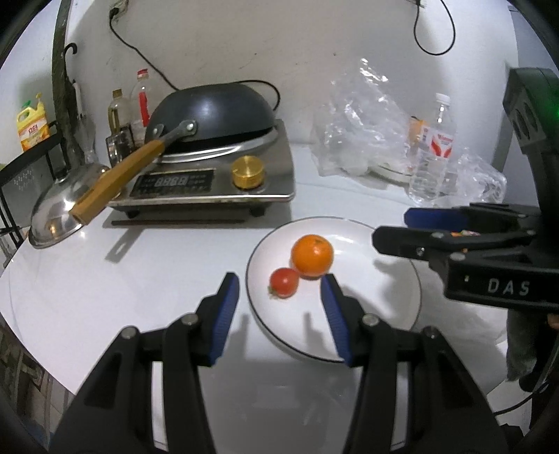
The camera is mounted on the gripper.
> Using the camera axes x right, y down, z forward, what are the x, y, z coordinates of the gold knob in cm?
(-3.4, -6.2, 23.6)
